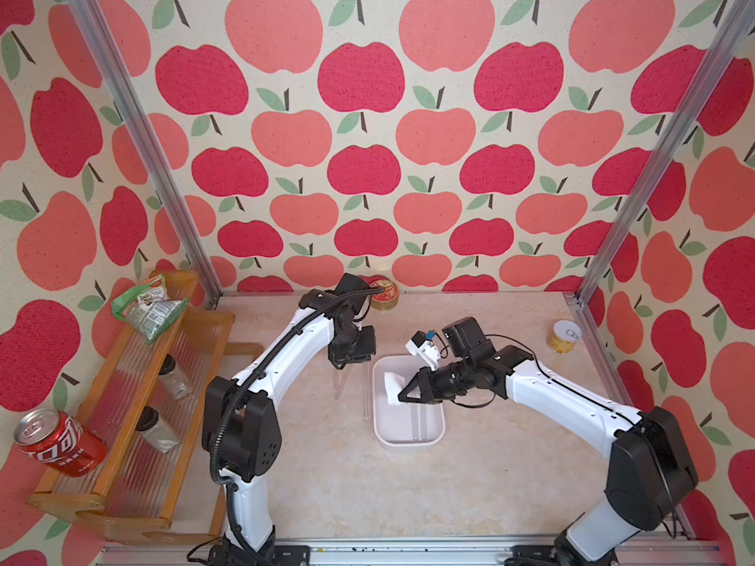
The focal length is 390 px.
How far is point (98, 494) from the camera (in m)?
0.565
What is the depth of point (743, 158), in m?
0.717
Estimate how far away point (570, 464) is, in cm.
88.6
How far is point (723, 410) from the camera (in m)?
0.753
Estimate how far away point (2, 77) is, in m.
0.555
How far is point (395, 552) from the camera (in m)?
0.783
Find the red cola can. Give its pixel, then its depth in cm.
(57, 438), 51.6 cm
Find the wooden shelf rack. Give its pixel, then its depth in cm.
(133, 408), 65.6 cm
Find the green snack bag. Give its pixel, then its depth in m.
(147, 307), 0.743 m
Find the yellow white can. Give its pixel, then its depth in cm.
(564, 335), 105.7 cm
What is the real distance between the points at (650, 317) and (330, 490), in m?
0.877
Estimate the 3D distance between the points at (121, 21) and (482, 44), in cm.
70.1
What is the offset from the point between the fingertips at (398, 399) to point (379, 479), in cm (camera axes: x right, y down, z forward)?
-4.1, 19.2, 6.3
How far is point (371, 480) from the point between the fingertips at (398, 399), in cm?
21.1
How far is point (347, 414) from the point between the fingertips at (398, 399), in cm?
21.2
